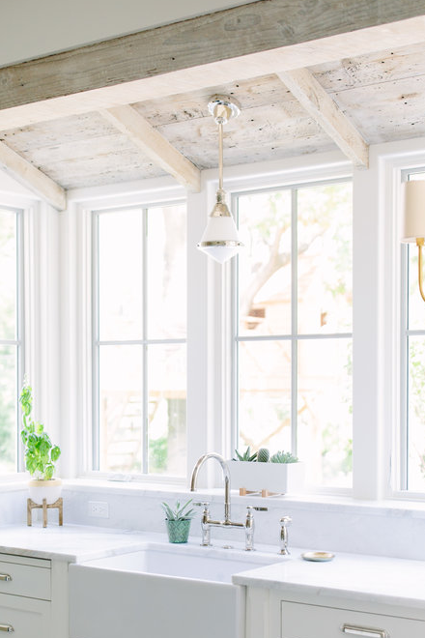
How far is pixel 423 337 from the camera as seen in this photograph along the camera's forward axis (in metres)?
3.46

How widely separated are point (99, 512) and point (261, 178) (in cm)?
155

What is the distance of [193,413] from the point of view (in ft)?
13.0

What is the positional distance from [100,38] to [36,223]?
5.33ft

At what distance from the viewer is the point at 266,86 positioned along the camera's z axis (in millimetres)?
3443

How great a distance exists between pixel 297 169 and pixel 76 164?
1.05 meters

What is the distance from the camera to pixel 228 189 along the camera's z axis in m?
3.95

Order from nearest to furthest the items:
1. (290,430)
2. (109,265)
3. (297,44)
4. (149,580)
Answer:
(297,44)
(149,580)
(290,430)
(109,265)

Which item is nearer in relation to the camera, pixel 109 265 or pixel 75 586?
pixel 75 586

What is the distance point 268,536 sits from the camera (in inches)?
139

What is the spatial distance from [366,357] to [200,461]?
71 cm

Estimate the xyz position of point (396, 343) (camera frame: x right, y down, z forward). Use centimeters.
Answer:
(66, 9, 349)

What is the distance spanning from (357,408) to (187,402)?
80 cm

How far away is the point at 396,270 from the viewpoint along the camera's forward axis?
3.49 metres

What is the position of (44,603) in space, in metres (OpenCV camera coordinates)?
(-0.60, 1.02, 3.35)

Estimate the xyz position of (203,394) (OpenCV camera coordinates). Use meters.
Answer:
(-0.04, 0.31, 3.93)

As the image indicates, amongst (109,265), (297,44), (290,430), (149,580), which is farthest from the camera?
(109,265)

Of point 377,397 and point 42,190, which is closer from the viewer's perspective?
point 377,397

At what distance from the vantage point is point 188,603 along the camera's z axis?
2929 millimetres

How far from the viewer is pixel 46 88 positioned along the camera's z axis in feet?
10.1

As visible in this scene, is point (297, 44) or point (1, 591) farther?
point (1, 591)

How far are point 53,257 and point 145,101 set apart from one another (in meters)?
1.02

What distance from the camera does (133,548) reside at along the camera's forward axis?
11.6ft
